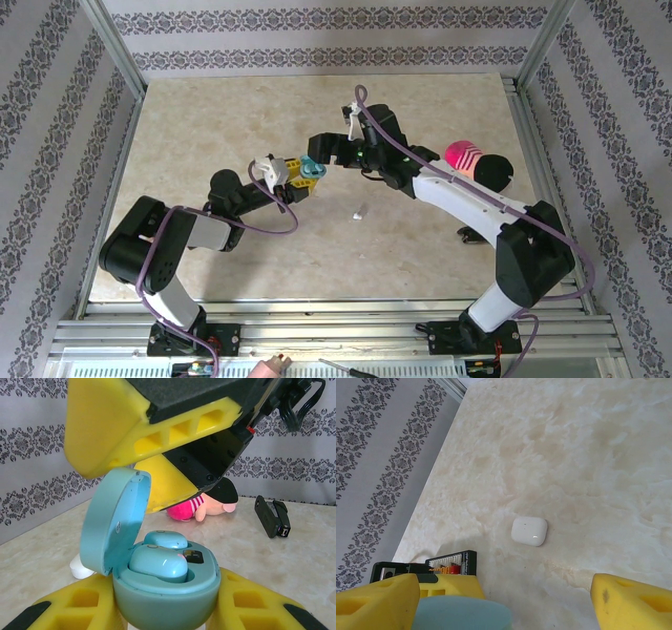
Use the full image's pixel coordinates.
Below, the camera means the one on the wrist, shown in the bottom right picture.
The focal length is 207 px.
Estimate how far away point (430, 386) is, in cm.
63.7
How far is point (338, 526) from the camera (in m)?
0.533
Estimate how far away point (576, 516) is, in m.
0.298
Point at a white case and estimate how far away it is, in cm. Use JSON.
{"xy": [528, 531], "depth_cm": 31.7}
